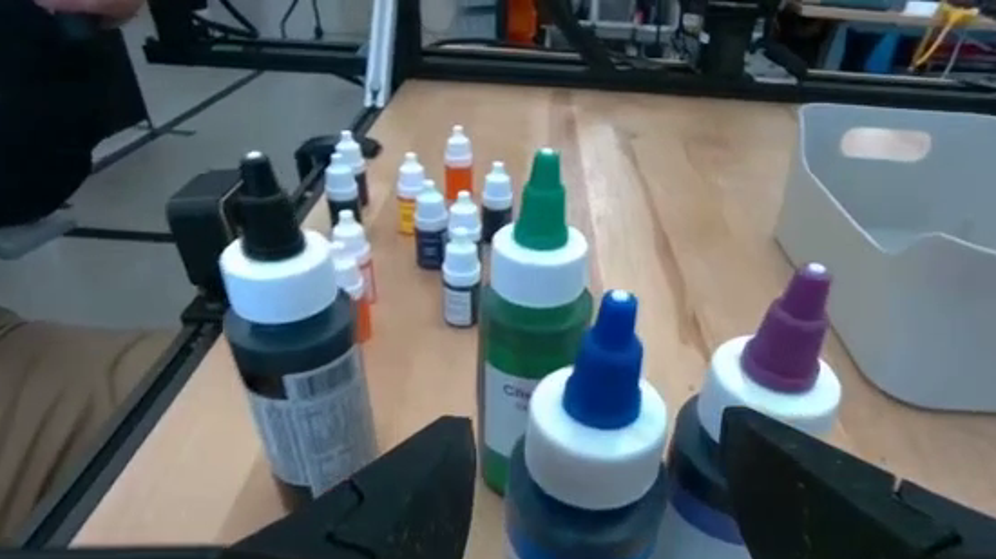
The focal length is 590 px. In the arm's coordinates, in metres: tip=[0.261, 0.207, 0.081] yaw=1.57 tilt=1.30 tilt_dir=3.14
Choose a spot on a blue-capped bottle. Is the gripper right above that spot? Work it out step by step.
Blue-capped bottle: pixel (585, 480)
Spot straight below the gripper: (600, 428)
Error right in the picture: about -0.003 m
Error up in the picture: about -0.007 m
Picture right, in the arm's axes = (cos(yaw), sin(yaw)) = (cos(1.57), sin(1.57)) = (0.001, 1.000)
Picture up, in the arm's axes = (-sin(yaw), cos(yaw)) = (-1.000, 0.001)
Move = error right * picture right + error up * picture up = -0.003 * (0.001, 1.000) + (-0.007) * (-1.000, 0.001) = (0.007, -0.003) m
Target = tip + move = (0.261, 0.207) + (0.007, -0.003) = (0.268, 0.204) m
Distance to move = sqrt(0.007^2 + (-0.003)^2) = 0.008 m
Lined up (within 0.02 m)? 0.008 < 0.02, so yes
